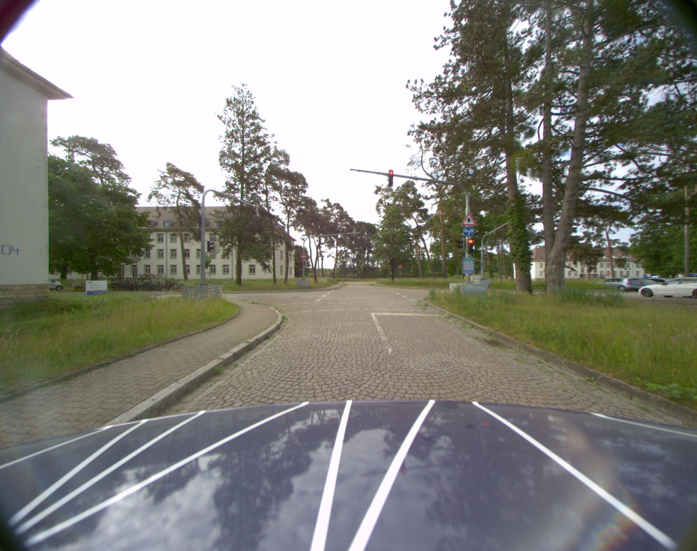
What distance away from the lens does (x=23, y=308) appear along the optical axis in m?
12.3

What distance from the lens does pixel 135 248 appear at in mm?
28501

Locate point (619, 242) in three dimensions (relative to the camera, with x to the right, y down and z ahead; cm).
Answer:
(7349, -967, 6658)

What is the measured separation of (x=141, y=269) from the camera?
179 ft

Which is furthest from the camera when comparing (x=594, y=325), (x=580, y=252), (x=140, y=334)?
(x=580, y=252)

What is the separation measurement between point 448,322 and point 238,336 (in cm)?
717

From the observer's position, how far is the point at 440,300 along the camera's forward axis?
12816mm

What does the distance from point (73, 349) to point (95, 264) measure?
96.8 feet

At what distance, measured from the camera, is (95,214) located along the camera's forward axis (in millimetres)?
23233

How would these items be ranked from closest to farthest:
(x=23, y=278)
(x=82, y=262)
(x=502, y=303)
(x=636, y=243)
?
(x=502, y=303) < (x=23, y=278) < (x=82, y=262) < (x=636, y=243)

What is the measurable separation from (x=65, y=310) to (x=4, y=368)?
537 inches

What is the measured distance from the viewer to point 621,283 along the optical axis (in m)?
27.0

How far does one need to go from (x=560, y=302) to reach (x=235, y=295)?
2161cm

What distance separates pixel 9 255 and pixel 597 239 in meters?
104

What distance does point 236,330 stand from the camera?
7.33 metres

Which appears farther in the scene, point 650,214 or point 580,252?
point 580,252

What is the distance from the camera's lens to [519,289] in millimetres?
13416

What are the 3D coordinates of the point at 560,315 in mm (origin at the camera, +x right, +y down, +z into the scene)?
(6629, 1177, 7689)

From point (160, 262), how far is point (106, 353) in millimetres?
62638

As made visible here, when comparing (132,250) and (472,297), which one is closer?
(472,297)

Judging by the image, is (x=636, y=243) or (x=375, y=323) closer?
(x=375, y=323)

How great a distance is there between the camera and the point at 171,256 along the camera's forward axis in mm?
54387

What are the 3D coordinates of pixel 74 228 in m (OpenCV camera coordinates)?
(-27.08, -4.92, 24.04)
